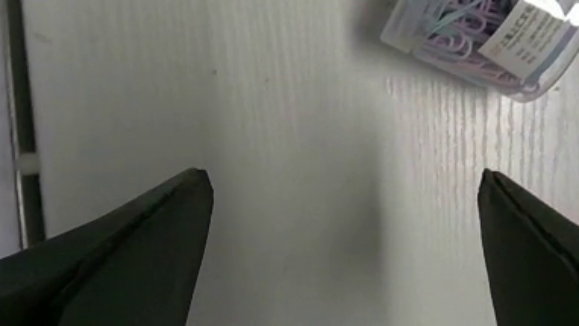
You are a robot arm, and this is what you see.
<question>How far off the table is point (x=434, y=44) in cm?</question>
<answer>4.1cm</answer>
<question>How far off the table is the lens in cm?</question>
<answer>22.3cm</answer>
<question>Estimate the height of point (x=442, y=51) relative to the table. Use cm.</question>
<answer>4.0cm</answer>
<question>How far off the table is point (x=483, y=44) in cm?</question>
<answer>4.9cm</answer>
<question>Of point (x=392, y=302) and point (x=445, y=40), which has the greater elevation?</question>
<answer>point (x=445, y=40)</answer>
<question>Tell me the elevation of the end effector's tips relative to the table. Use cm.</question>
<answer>7.5cm</answer>
